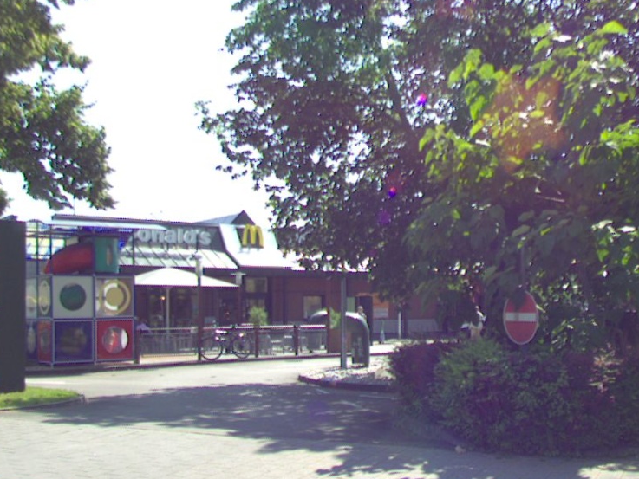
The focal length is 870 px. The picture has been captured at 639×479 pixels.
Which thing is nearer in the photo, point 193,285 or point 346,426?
point 346,426

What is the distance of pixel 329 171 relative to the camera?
1763cm

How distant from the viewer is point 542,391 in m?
8.12

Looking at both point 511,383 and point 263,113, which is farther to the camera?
point 263,113

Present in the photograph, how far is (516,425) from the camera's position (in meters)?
8.21

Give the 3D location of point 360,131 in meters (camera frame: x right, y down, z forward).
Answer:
(0.86, -2.16, 17.96)

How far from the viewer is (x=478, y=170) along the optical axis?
393 inches

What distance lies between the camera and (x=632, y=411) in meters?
8.23

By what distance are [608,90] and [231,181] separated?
9741 millimetres

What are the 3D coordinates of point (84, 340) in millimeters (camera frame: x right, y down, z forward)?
(-6680, 2831, 24795)

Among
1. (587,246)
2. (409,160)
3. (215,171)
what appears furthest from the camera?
(409,160)

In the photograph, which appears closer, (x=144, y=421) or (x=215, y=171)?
(x=144, y=421)

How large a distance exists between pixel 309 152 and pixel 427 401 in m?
9.15

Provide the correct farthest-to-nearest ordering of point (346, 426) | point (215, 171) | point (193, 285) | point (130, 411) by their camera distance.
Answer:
point (193, 285) → point (215, 171) → point (130, 411) → point (346, 426)

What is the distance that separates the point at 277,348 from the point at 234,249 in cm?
826

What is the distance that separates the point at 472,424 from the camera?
861cm

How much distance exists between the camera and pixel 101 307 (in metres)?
24.8

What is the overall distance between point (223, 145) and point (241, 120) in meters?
1.06

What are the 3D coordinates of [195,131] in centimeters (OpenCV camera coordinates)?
(-254, -216, 1804)

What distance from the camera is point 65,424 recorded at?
10984 mm

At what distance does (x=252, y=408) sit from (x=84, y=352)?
38.7ft

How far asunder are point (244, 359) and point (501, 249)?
1975cm

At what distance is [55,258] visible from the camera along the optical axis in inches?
979
